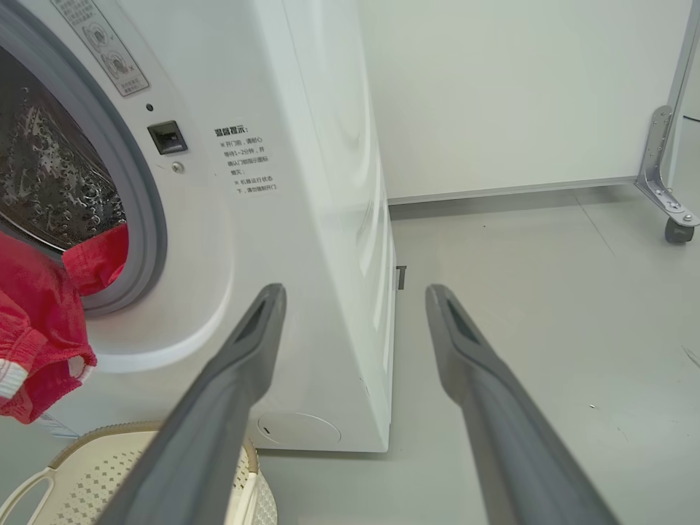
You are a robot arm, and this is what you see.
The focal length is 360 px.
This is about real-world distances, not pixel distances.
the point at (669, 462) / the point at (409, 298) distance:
45.6 cm.
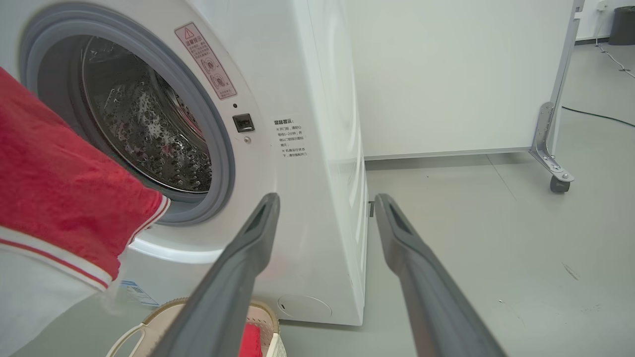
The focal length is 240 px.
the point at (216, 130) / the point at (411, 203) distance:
67.3 cm.
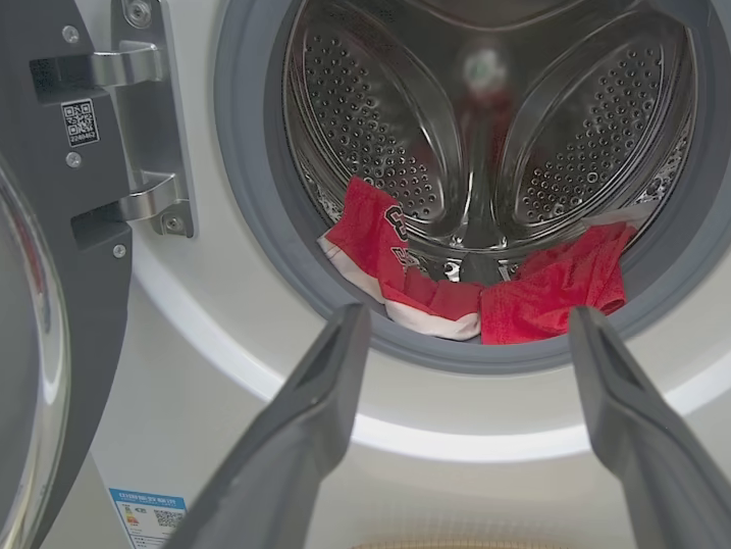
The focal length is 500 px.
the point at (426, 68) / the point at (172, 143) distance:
35.6 cm.
